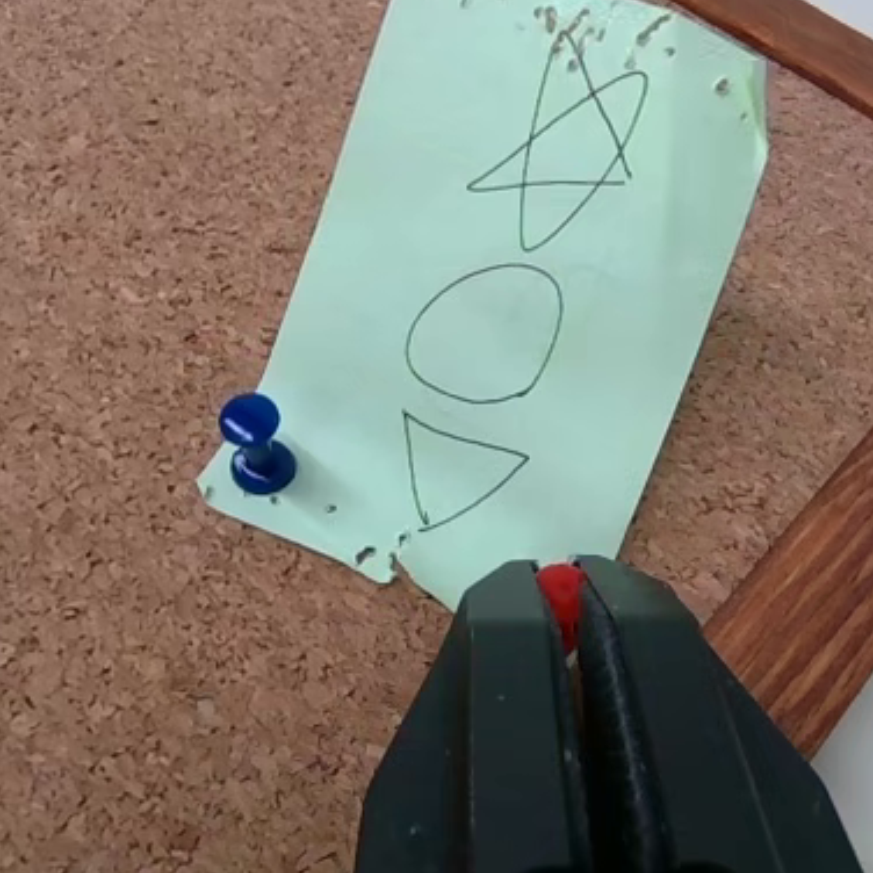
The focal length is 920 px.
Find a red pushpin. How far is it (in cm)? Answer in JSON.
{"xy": [560, 581], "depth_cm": 9.4}
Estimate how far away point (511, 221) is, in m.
0.115
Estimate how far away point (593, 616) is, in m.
0.086
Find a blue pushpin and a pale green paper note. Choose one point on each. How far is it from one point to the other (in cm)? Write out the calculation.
Blue pushpin: pixel (251, 419), depth: about 10.2 cm
Pale green paper note: pixel (493, 326), depth: about 11.7 cm
Offset across the image: about 3.0 cm
Depth offset = 11.7 - 10.2 = 1.5 cm
Straight-line distance = sqrt(offset across the image^2 + depth offset^2) = sqrt(3.0^2 + 1.5^2) = 3.4 cm
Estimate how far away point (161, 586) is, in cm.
10.4
